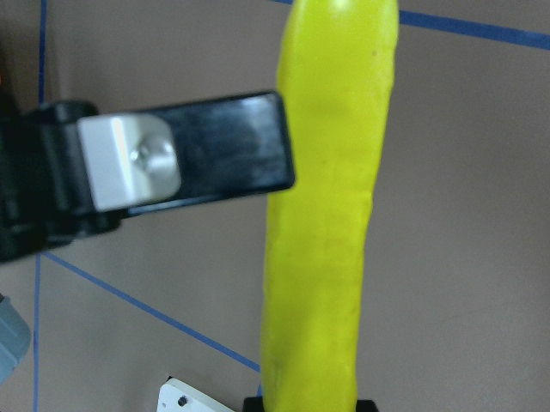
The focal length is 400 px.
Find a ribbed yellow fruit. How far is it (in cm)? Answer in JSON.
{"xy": [339, 42], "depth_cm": 11.0}
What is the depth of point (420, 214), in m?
0.351
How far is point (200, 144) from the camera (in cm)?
10.4
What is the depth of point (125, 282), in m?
0.532
